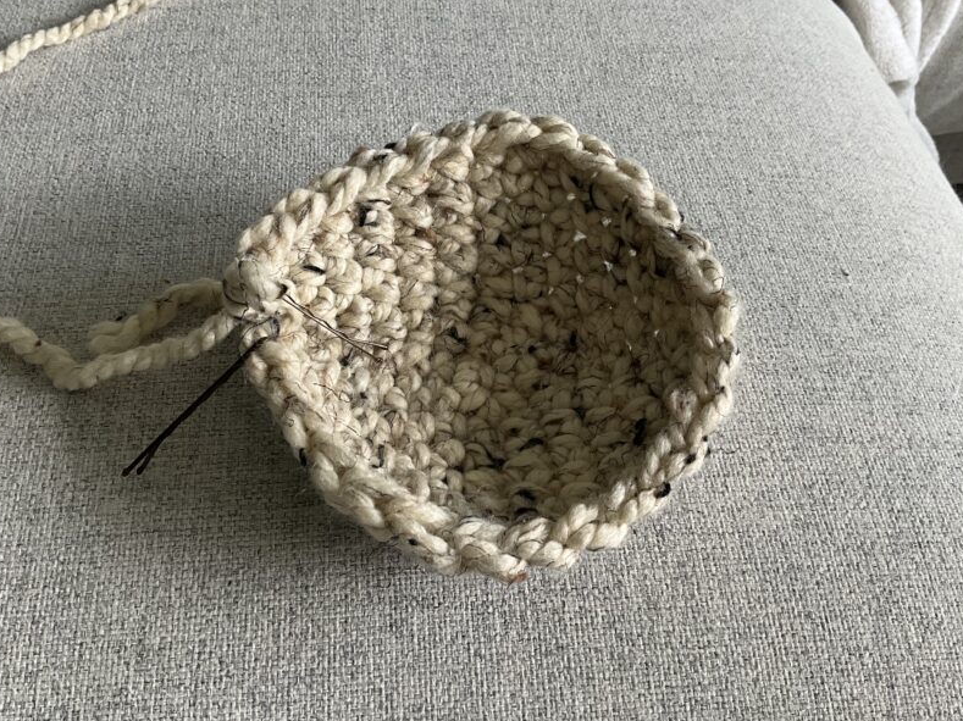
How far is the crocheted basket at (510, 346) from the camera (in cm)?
26.5
